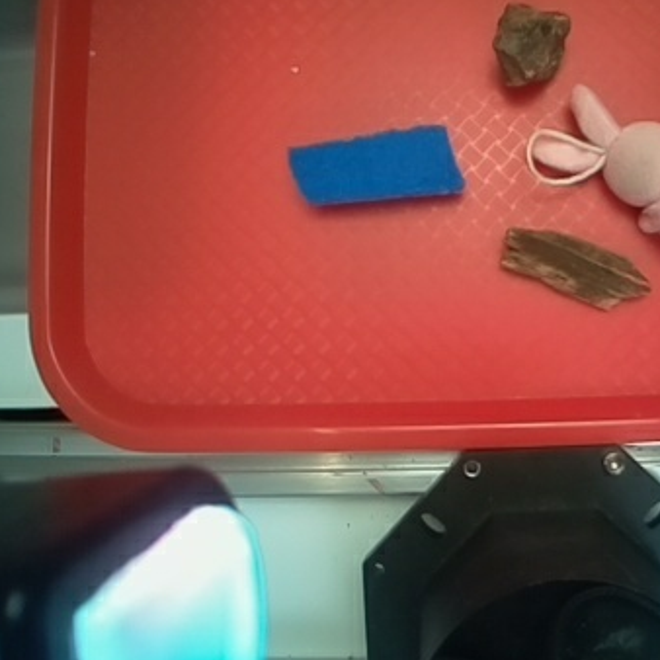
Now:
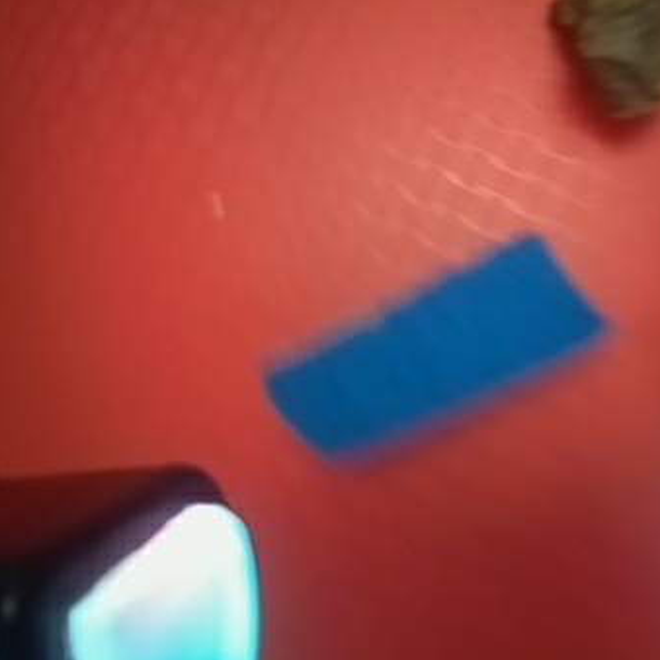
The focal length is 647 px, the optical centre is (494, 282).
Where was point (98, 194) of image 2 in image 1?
[240, 44]
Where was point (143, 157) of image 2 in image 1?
[268, 33]
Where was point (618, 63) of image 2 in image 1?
[512, 56]
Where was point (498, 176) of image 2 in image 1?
[441, 98]
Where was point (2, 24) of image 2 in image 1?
out of view
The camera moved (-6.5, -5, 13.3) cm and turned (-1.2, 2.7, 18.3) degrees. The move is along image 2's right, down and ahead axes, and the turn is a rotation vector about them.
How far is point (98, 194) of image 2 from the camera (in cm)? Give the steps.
Match in image 1: (240, 44)
Lens distortion: too large to triangulate
Depth by eye ≈ 15.2 cm
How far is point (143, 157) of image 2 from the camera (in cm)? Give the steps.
Match in image 1: (268, 33)
Lens distortion: too large to triangulate
Depth by eye ≈ 15.3 cm
